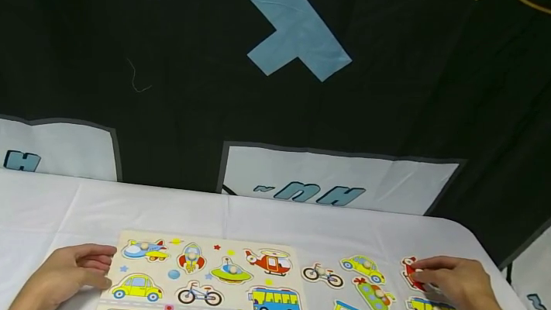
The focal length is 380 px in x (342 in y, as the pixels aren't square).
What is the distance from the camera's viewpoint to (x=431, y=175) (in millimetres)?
745

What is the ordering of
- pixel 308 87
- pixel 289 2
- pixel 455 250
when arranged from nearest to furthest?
1. pixel 289 2
2. pixel 308 87
3. pixel 455 250

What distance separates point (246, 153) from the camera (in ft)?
2.213

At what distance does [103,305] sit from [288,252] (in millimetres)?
310

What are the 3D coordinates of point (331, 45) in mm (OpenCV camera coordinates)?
(73, -167, 550)

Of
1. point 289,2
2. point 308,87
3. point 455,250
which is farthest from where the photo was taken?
point 455,250

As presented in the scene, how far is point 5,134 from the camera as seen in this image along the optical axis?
602 millimetres

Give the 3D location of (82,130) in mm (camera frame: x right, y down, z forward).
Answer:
(-333, -49, 610)

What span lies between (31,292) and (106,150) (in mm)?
321

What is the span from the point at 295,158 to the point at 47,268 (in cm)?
44.4

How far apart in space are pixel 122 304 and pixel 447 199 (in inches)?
24.77

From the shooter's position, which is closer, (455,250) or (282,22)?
(282,22)

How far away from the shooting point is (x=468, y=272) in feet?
1.908

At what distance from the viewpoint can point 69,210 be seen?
0.606 metres

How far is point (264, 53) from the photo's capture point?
1.786 feet

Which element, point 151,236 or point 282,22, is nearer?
point 282,22

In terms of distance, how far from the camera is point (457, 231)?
0.802 m

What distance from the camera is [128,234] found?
589 millimetres

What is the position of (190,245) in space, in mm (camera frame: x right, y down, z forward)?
(-140, 167, 601)

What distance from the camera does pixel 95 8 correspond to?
457 millimetres

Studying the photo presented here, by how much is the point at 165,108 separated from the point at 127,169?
18.6 centimetres

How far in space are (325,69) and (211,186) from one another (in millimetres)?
314

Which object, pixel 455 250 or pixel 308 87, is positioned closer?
pixel 308 87
